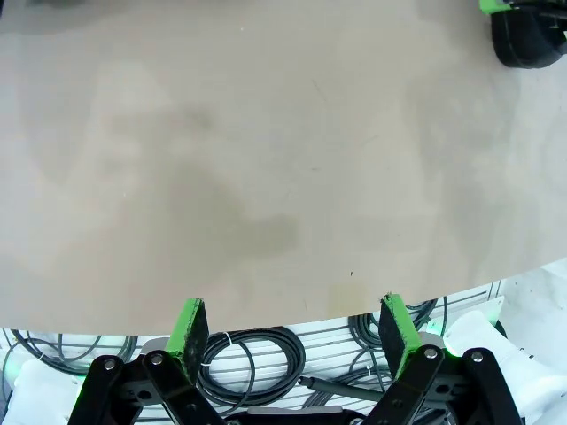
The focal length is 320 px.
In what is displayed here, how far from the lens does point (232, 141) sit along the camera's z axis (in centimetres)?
25.7

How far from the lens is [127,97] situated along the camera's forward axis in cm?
22.8

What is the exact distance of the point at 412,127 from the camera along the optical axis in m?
0.290

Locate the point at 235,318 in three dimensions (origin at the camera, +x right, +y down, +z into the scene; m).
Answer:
(-0.046, 0.100, 0.299)

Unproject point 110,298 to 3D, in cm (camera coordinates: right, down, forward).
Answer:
(-16.3, 7.8, 26.6)

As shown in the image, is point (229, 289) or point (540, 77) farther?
point (540, 77)

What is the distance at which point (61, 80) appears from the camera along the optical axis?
20.9 cm

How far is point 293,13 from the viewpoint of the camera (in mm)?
239

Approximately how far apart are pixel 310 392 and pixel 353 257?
370 mm

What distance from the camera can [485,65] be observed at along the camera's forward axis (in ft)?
0.959

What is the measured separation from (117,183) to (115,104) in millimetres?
66

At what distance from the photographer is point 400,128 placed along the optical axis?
28.8 centimetres

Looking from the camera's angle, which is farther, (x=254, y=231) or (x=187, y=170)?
(x=254, y=231)

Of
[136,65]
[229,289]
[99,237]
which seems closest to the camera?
[136,65]

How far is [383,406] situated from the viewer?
7.1cm

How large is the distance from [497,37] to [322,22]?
23.1cm

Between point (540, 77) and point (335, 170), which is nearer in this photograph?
point (335, 170)

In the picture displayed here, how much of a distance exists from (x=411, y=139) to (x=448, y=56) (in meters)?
0.108

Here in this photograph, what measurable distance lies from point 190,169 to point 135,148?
0.050m

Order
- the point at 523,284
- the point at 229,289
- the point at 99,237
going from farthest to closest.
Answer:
the point at 523,284
the point at 229,289
the point at 99,237

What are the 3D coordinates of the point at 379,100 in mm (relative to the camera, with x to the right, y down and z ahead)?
(90, -108, 276)

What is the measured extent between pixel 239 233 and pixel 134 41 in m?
0.191

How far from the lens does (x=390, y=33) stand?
0.856 ft
